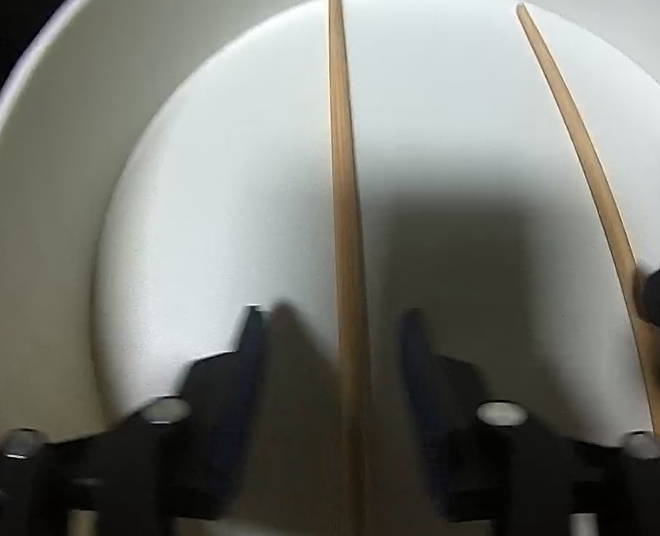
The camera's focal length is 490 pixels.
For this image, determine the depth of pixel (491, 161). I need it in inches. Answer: 6.3 inches
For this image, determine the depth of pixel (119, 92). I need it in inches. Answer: 5.2 inches
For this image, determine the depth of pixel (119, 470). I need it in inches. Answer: 2.6 inches
